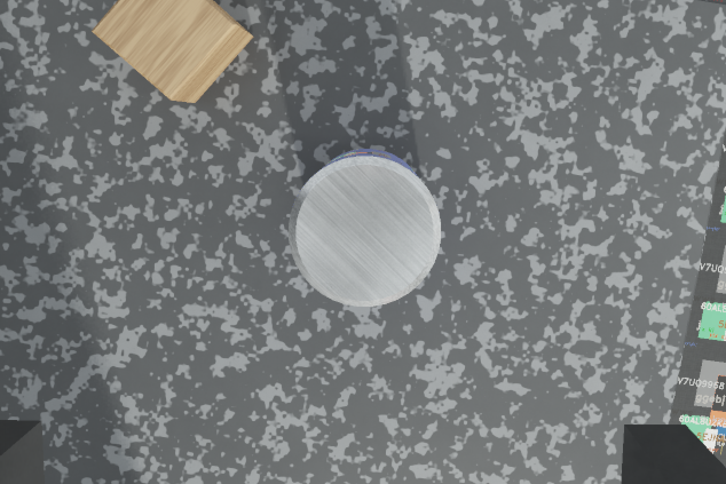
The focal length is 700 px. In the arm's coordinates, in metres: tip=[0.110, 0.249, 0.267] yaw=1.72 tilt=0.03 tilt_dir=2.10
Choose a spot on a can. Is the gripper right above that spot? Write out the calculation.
Can: pixel (364, 229)
Spot straight below the gripper: (359, 254)
Offset right in the picture ≈ 0.002 m
Offset up in the picture ≈ 0.013 m
Picture right, in the arm's axes = (cos(yaw), sin(yaw)) = (cos(1.72), sin(1.72)) = (-0.149, 0.989)
Picture up, in the arm's axes = (-sin(yaw), cos(yaw)) = (-0.989, -0.149)
Move = offset right * picture right + offset up * picture up = 0.002 * (-0.149, 0.989) + 0.013 * (-0.989, -0.149) = (-0.013, 0.000) m
Target = tip + move = (0.110, 0.249) + (-0.013, 0.000) = (0.097, 0.249) m
Distance to move = sqrt((-0.013)^2 + 0.000^2) = 0.013 m
Lined up (within 0.02 m)? 0.013 < 0.02, so yes
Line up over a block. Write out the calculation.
Block: pixel (172, 32)
Spot straight below the gripper: (359, 254)
Offset right in the picture ≈ -0.103 m
Offset up in the picture ≈ 0.110 m
Picture right, in the arm's axes = (cos(yaw), sin(yaw)) = (cos(1.72), sin(1.72)) = (-0.149, 0.989)
Picture up, in the arm's axes = (-sin(yaw), cos(yaw)) = (-0.989, -0.149)
Move = offset right * picture right + offset up * picture up = -0.103 * (-0.149, 0.989) + 0.110 * (-0.989, -0.149) = (-0.093, -0.118) m
Target = tip + move = (0.110, 0.249) + (-0.093, -0.118) = (0.017, 0.131) m
Distance to move = sqrt((-0.093)^2 + (-0.118)^2) = 0.150 m
Lined up already (within 0.02 m)? 0.150 >= 0.02, so no
